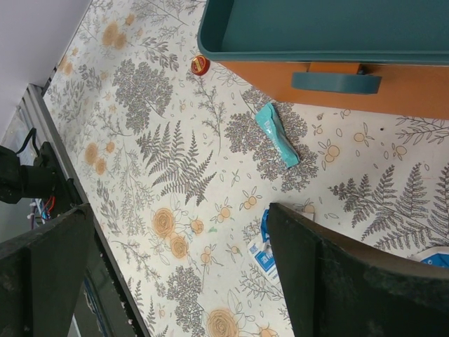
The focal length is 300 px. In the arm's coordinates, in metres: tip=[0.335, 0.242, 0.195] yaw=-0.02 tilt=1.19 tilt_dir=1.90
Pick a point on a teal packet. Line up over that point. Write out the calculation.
Teal packet: pixel (266, 117)
Going straight down, the gripper lands at: (308, 218)
Gap right in the picture ≈ -0.033 m
Gap up in the picture ≈ 0.108 m
Picture right, in the arm's axes = (cos(yaw), sin(yaw)) = (cos(-0.02), sin(-0.02)) = (1.000, -0.020)
Picture up, in the arm's axes = (-sin(yaw), cos(yaw)) = (0.020, 1.000)
Move = gap right × picture right + gap up × picture up = -0.033 × (1.000, -0.020) + 0.108 × (0.020, 1.000) = (-0.031, 0.109) m
Target = tip + move = (0.335, 0.242) + (-0.031, 0.109) = (0.304, 0.351) m
Length of the move = √((-0.031)² + 0.109²) = 0.113 m
Lined up to begin with (within 0.02 m)? 0.113 ≥ 0.02, so no
